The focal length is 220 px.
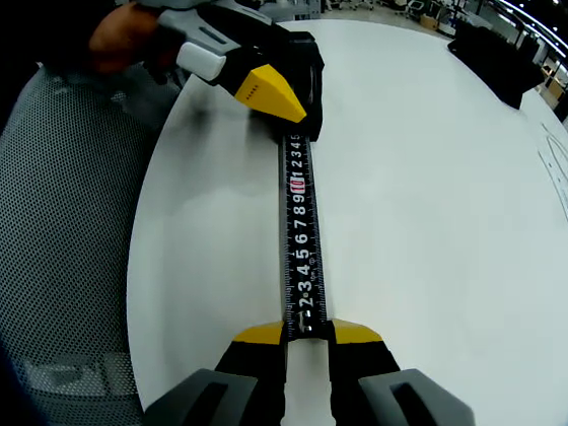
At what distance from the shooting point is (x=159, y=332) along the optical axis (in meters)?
0.129

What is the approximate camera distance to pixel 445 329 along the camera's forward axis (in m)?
0.106

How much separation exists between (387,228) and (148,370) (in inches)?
8.89

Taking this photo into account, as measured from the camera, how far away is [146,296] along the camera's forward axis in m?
0.142

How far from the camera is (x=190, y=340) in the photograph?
12.6 cm

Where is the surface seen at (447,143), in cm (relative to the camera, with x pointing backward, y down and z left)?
(-17.0, -7.6, -17.0)

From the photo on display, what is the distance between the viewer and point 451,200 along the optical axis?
145mm

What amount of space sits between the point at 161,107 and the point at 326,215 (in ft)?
0.904

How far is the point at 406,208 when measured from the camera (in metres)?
0.148

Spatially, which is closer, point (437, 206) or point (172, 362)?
point (172, 362)

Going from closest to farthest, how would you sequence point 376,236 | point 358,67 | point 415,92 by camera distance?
1. point 376,236
2. point 415,92
3. point 358,67

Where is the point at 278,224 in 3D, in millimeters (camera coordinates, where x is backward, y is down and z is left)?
(-154, 8, 4)

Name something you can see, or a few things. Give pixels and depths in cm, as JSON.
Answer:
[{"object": "numbered blade", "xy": [301, 245], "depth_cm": 13.3}, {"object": "case", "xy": [292, 78], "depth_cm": 13.5}]

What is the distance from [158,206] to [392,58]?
0.386 meters

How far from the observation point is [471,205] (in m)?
0.141

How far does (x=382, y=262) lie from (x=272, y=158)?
0.394 feet

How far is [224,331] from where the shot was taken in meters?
0.127

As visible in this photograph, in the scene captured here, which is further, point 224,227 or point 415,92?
point 415,92
